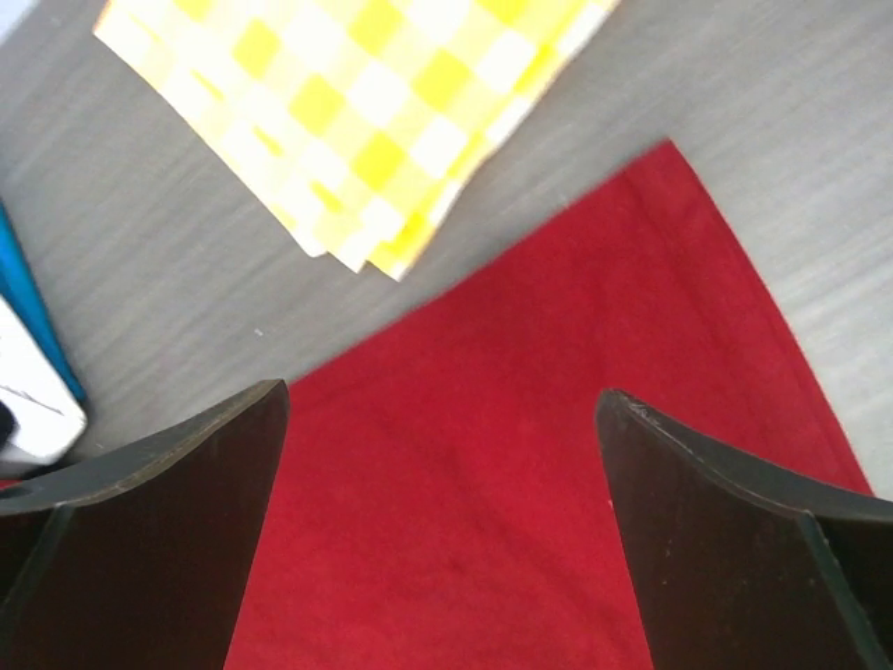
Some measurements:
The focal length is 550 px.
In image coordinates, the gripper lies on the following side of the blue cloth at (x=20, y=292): right.
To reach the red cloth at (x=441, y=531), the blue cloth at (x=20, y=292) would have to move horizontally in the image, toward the right.
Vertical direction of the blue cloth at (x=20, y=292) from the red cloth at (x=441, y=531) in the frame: up
